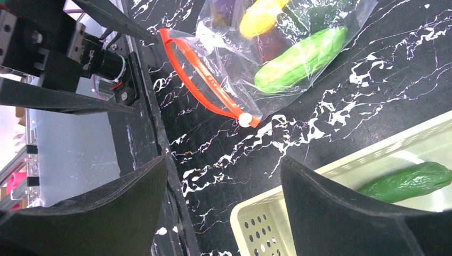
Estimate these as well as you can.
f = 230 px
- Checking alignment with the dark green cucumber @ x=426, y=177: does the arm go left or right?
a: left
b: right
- b
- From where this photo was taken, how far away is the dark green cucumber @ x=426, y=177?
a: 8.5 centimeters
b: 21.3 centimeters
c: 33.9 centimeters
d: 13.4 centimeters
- b
